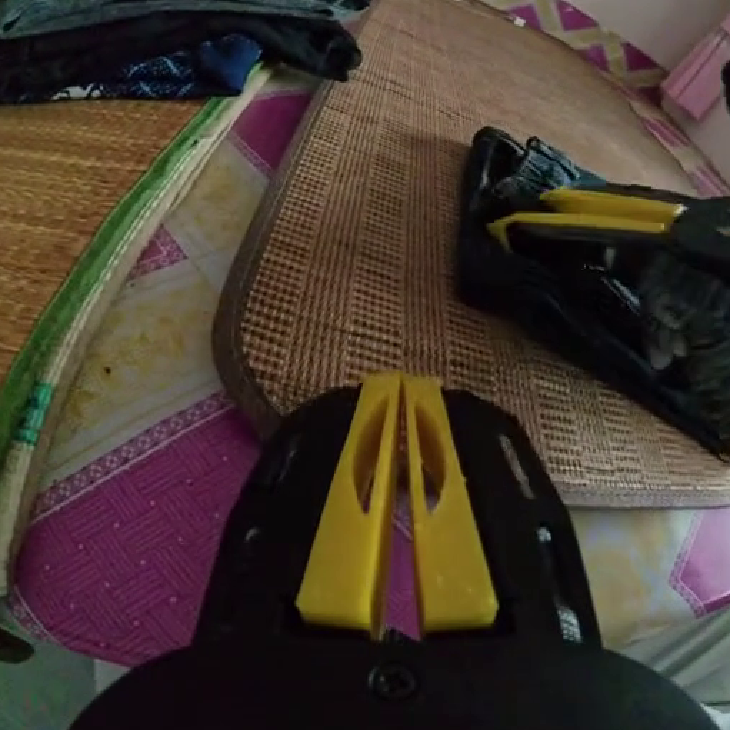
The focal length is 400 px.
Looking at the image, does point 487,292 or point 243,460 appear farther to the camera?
point 487,292

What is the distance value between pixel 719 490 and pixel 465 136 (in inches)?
16.76

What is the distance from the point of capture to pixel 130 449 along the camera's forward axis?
6.61 inches

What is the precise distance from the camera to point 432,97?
0.418 m

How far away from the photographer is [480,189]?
29.8cm

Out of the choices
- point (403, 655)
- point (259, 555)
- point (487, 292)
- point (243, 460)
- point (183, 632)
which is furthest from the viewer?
point (487, 292)

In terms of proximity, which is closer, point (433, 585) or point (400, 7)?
point (433, 585)

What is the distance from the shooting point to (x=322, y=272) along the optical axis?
235 mm

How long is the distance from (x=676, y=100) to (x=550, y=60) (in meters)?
0.842

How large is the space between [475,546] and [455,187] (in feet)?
1.054

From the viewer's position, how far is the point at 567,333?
9.85 inches

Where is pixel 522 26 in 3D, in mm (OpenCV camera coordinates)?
(542, -1264, 1111)

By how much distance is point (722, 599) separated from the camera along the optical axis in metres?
0.204

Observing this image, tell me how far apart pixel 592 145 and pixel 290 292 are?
60.4 cm

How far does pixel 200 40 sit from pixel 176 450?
1.073 feet

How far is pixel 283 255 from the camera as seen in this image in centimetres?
23.3

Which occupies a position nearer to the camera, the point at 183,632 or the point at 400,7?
the point at 183,632

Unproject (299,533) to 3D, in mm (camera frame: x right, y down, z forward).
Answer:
(-13, 32, 74)

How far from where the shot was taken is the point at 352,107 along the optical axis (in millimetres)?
347

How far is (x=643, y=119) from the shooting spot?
944 millimetres

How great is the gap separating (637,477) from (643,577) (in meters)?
0.068

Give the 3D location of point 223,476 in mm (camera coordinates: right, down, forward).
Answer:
(-65, 50, 175)

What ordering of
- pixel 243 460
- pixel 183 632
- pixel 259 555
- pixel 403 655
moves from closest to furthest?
1. pixel 403 655
2. pixel 259 555
3. pixel 183 632
4. pixel 243 460
